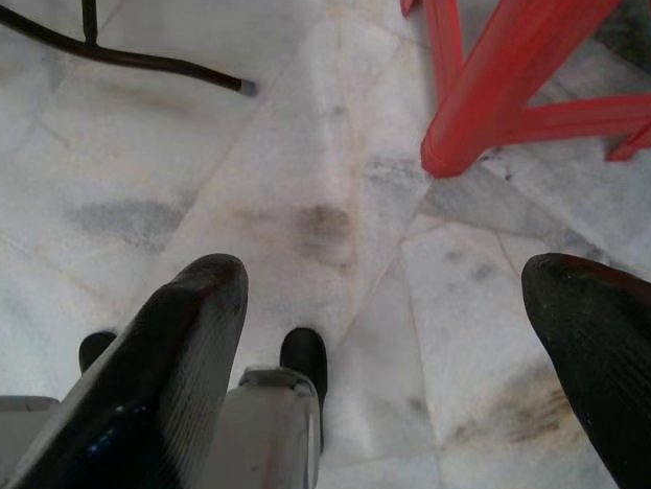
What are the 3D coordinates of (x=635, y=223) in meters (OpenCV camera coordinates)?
(0.491, -0.034, 0.663)

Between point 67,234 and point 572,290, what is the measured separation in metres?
0.774

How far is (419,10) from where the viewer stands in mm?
725

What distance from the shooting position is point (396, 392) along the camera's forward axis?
2.100 feet

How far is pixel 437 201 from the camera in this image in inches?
26.54

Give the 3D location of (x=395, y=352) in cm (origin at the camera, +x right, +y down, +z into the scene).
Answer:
(10.7, 16.6, 64.6)

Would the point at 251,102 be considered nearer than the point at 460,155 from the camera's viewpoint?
No

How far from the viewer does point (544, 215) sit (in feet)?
2.189

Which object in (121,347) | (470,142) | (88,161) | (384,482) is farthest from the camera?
(88,161)

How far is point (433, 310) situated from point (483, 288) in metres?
0.085

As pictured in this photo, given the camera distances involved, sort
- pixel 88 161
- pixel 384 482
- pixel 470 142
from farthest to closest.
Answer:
1. pixel 88 161
2. pixel 384 482
3. pixel 470 142

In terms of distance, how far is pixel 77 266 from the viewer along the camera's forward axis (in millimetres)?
684

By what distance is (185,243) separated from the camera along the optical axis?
68.2 cm

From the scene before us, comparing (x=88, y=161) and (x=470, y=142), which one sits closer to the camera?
(x=470, y=142)

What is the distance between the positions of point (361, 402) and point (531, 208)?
1.328 feet

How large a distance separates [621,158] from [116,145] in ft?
2.713

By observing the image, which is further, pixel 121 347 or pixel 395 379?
pixel 395 379

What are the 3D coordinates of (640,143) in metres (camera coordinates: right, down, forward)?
(0.469, -0.150, 0.625)

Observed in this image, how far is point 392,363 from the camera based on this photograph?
2.115 feet

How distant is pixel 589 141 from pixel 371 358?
19.59 inches

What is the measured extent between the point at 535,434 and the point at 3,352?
32.78 inches

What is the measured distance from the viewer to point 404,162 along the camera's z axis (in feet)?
2.250

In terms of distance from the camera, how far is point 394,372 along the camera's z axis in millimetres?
643
